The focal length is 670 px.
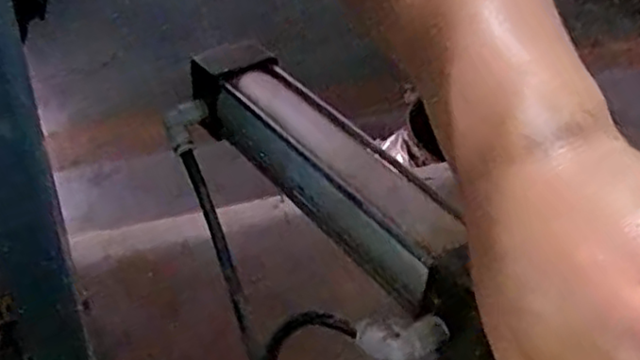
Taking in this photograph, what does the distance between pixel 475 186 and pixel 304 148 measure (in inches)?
6.63

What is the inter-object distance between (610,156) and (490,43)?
59mm

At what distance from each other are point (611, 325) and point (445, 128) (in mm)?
89

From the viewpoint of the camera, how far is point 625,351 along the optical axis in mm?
169

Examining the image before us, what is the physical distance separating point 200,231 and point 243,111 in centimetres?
33.4

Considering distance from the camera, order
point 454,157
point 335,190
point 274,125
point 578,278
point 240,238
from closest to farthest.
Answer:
point 578,278 → point 454,157 → point 335,190 → point 274,125 → point 240,238

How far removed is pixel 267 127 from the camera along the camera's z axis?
38.9cm

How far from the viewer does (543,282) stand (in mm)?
187

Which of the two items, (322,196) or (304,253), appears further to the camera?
(304,253)

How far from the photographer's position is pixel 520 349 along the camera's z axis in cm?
20.3

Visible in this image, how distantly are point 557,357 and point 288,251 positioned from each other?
54.6 centimetres

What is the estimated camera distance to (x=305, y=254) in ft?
2.363

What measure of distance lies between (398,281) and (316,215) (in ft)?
0.228

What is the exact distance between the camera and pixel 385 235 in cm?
33.0

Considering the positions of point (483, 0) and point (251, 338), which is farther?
point (251, 338)

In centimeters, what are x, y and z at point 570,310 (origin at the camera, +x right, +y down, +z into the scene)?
(6.7, 3.5, 17.9)

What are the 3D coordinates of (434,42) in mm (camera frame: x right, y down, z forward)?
(41, -50, 243)

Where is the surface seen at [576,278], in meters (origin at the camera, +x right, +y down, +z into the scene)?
(0.068, 0.026, 0.179)

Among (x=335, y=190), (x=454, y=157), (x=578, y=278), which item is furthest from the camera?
(x=335, y=190)

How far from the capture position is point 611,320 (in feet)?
0.562

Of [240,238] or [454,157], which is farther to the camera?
[240,238]

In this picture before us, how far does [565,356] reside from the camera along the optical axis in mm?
182

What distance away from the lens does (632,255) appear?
0.577 ft
